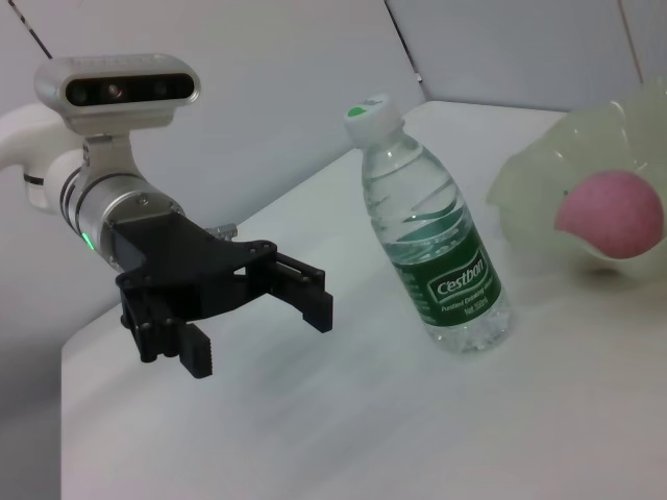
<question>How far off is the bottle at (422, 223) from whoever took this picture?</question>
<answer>Depth: 0.378 m.</answer>
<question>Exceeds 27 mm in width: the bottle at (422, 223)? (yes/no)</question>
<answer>yes</answer>
